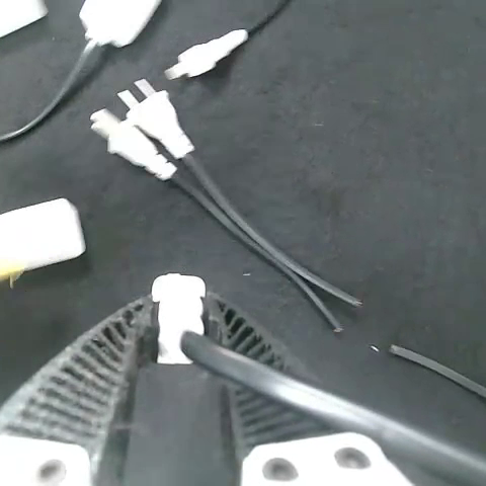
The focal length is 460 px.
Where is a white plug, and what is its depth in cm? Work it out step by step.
Pixel: (200, 58)
Edges: (165, 74), (247, 39)
Size in pixels = sqrt((247 - 165)^2 + (74 - 39)^2) = 89 px
Real size ≈ 5.4 cm
Depth = focal length * real size / size in pixels = 460 * 5.4 / 89 = 27.9 cm
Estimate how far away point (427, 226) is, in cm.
25.9
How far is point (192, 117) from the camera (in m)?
0.27
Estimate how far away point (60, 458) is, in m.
0.07
